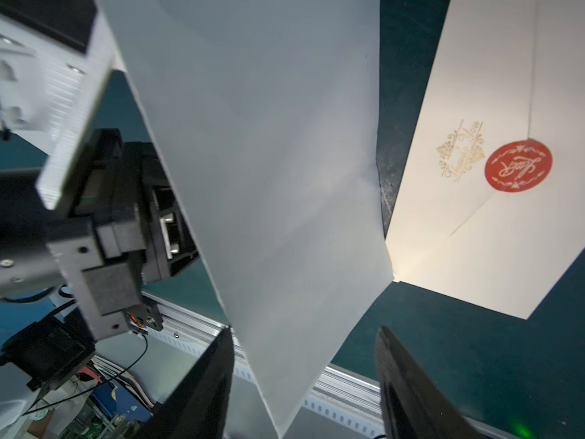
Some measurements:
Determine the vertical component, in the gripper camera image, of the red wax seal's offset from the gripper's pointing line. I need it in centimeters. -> up by 4.4
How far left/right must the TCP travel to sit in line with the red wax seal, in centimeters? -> right by 12.4
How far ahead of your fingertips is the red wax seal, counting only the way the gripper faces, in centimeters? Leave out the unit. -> 7.4
